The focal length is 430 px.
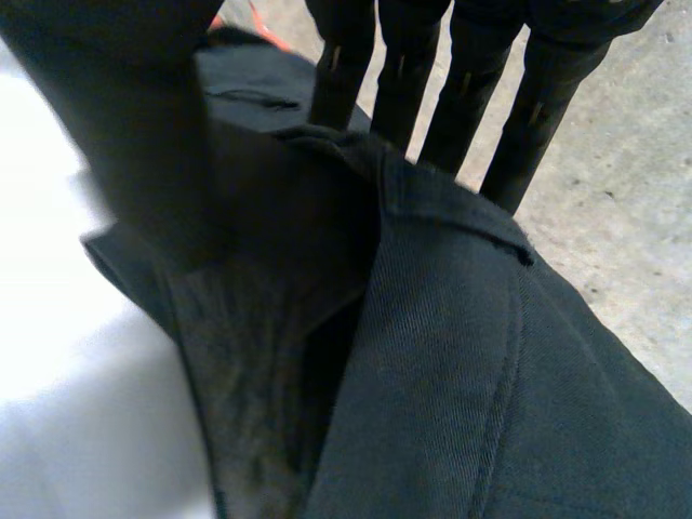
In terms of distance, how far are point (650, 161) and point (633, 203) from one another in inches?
1.95

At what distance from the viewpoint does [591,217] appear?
51.7cm

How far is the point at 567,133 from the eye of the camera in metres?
0.52

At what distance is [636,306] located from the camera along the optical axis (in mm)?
501

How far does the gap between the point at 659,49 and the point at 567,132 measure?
0.390ft

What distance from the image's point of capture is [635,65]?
1.571 ft

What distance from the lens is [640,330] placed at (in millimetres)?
501

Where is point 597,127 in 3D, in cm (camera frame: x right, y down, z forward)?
(30.5, -15.4, 50.4)

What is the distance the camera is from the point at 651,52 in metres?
0.47

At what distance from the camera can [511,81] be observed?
550 mm

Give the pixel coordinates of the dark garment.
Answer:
(455, 357)

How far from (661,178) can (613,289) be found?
136 millimetres

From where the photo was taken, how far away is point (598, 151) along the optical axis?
0.51 metres

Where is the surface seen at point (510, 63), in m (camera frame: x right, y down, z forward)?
(0.219, -0.251, 0.550)
